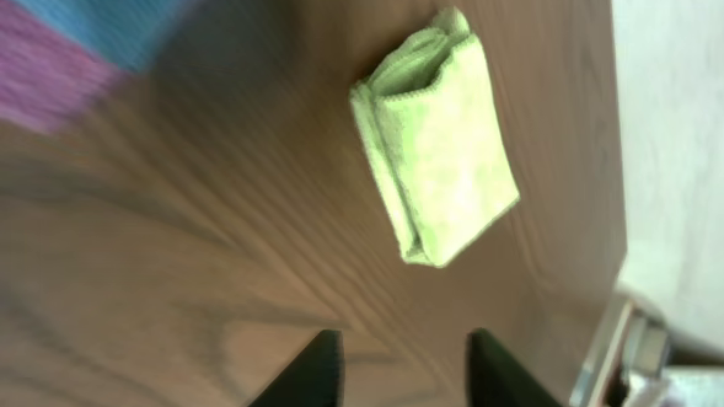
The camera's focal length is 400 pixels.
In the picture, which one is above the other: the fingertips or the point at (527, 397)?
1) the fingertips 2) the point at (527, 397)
1)
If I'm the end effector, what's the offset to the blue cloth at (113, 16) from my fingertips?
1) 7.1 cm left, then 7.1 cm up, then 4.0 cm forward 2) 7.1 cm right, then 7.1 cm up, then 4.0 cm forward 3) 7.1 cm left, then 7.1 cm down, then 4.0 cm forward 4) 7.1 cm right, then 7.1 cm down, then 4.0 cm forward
1)
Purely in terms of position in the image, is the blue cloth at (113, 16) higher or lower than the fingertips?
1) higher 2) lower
1)
